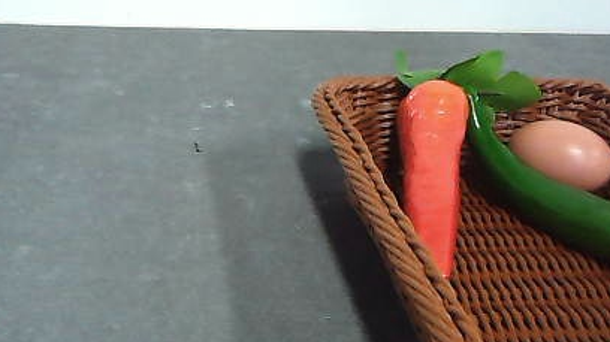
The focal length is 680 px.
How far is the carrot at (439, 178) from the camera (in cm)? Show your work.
True size ~ 2.9 cm
Endpoints: (403, 175), (459, 181)
Apparent size = sqrt((459 - 403)**2 + (181 - 175)**2) = 56 px
Distance = focal length * true size / apparent size = 680 * 2.9 / 56 = 35.2 cm
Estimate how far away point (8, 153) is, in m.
0.459
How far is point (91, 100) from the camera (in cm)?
54.1
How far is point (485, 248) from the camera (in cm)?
35.7
